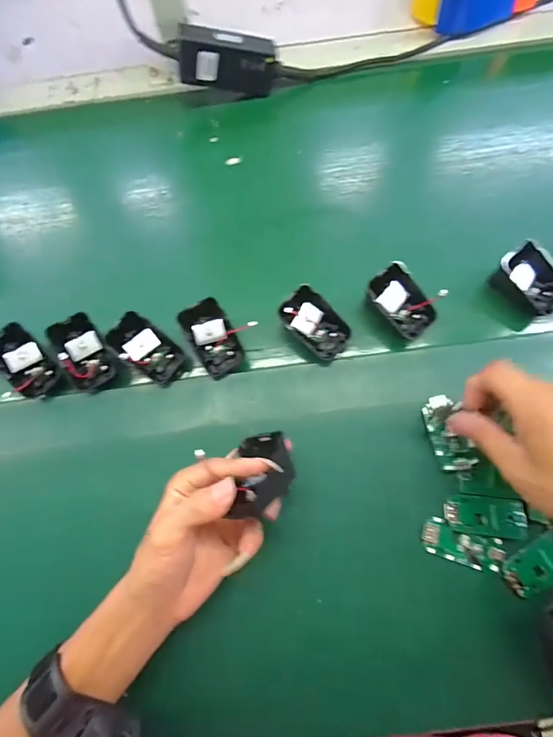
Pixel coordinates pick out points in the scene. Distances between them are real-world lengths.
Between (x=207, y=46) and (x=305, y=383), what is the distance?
40.0cm

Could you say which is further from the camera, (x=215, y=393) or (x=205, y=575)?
(x=215, y=393)

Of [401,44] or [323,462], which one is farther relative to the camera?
[401,44]

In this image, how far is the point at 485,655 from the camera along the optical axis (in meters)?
0.293

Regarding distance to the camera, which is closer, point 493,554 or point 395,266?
point 493,554

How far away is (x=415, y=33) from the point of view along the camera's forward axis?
20.79 inches

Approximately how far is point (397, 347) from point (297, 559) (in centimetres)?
22.8

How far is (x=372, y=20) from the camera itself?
0.545 meters

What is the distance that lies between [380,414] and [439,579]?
0.141 metres

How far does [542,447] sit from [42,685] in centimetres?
36.1

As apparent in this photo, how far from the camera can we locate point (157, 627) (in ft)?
0.916

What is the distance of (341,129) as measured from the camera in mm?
593

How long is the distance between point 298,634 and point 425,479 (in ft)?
0.536

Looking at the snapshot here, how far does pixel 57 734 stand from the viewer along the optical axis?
0.826 ft

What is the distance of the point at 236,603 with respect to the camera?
12.45 inches

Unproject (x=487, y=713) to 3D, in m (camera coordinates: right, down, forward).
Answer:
(0.149, 0.244, 0.275)

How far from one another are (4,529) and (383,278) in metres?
0.770

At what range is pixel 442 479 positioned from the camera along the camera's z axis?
0.337 m

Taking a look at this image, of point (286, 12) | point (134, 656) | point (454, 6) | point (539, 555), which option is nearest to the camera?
point (134, 656)

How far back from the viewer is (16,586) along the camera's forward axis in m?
0.726

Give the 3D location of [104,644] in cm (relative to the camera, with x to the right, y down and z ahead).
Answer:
(-11.5, 18.5, 26.1)

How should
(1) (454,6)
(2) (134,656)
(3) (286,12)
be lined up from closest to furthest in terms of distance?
(2) (134,656), (1) (454,6), (3) (286,12)

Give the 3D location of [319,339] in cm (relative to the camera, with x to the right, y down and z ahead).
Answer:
(4.2, -2.8, 38.2)
